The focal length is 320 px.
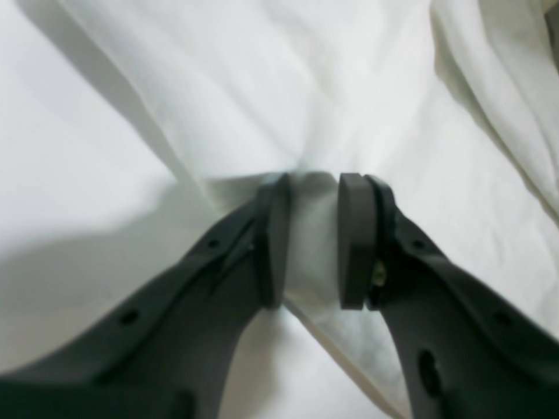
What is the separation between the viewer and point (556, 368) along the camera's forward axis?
0.140 feet

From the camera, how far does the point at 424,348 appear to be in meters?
0.07

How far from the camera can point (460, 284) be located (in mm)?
61

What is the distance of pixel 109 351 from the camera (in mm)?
54

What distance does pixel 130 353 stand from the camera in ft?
0.18
